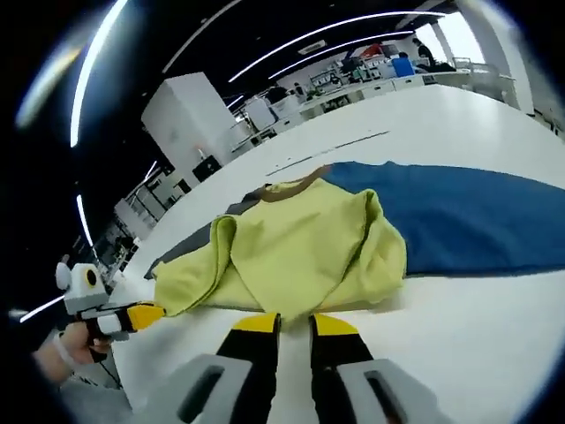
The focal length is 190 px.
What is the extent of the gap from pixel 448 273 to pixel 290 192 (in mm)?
232

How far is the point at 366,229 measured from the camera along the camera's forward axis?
13.1 cm

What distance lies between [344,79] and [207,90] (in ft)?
13.77

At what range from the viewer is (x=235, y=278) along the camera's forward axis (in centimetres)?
19.4

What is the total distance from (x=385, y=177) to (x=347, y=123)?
365 millimetres

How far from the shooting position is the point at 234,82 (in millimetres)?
3864

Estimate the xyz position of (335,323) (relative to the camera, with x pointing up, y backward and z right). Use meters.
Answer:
(-0.054, -0.091, 0.024)

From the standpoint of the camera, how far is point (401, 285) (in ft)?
0.30

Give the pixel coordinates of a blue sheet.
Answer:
(477, 221)

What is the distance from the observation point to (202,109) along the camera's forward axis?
7.258 feet

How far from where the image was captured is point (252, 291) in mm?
159

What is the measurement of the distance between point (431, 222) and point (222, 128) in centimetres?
312.6

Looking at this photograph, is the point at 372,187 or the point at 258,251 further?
the point at 258,251

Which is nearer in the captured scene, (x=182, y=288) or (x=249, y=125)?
(x=182, y=288)

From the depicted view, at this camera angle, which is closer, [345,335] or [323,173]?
[345,335]

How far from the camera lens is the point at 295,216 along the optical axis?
0.732ft

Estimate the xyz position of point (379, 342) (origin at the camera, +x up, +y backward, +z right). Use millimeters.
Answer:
(-67, -84, 50)

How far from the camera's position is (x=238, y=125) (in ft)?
7.18
